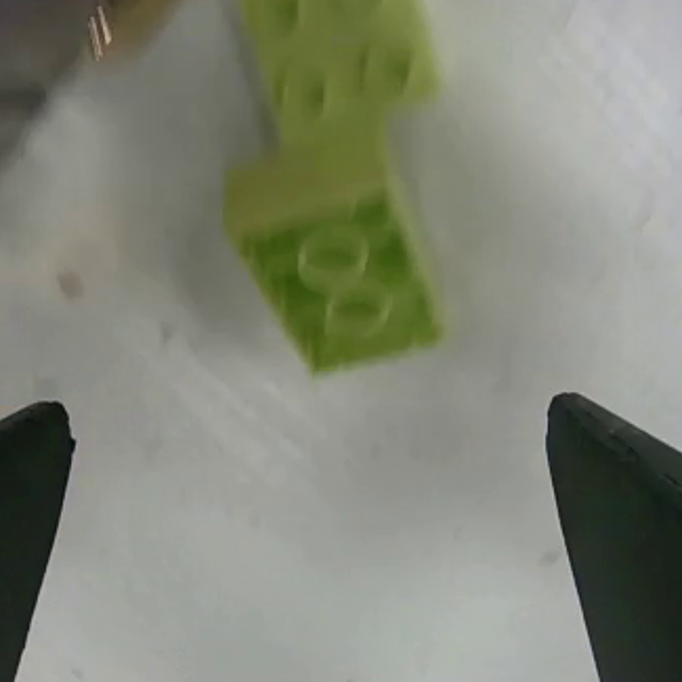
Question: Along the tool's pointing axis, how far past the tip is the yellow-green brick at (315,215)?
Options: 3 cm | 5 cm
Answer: 3 cm

